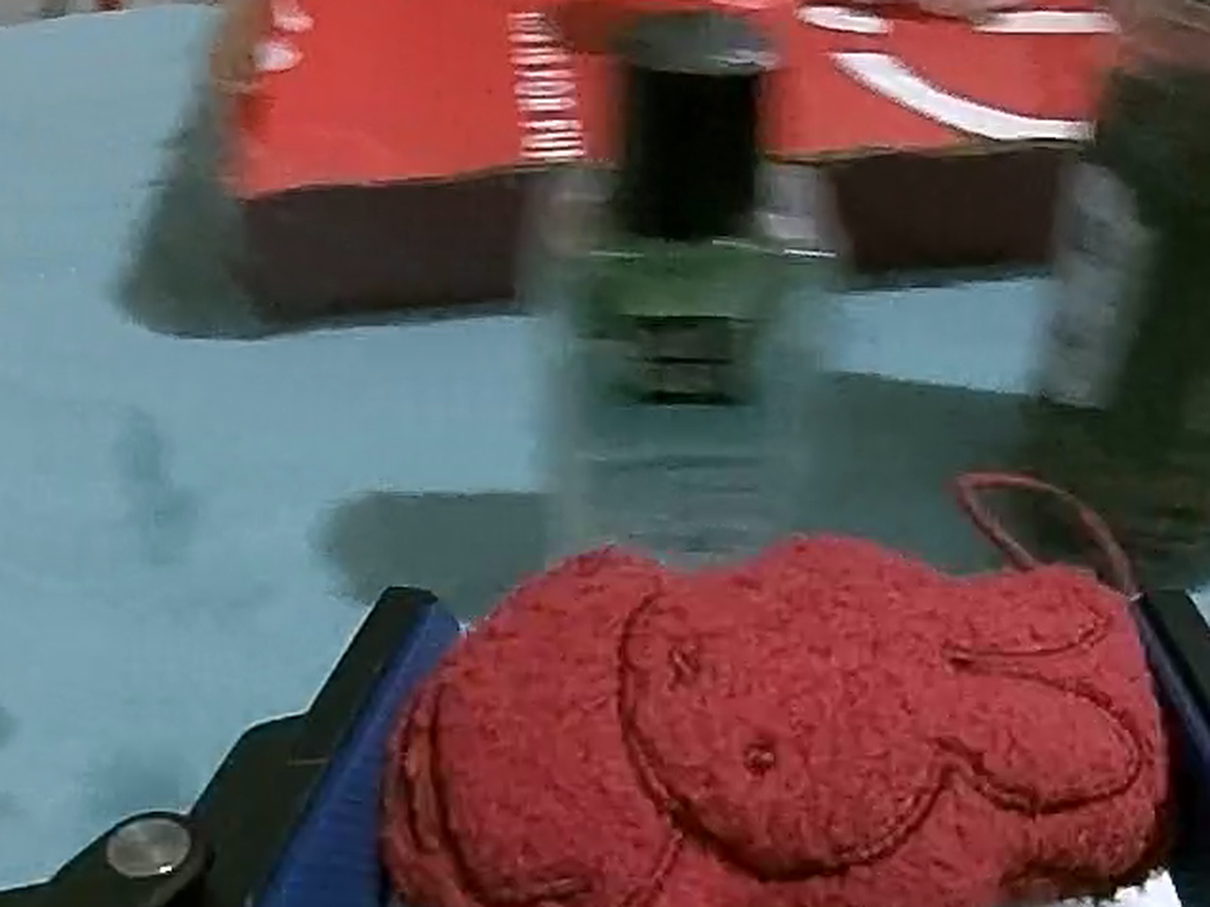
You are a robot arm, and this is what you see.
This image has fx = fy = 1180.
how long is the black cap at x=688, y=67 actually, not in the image 3.1 centimeters
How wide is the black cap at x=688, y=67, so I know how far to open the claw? 1.8 centimeters
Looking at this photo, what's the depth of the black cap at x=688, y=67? 14.7 centimeters
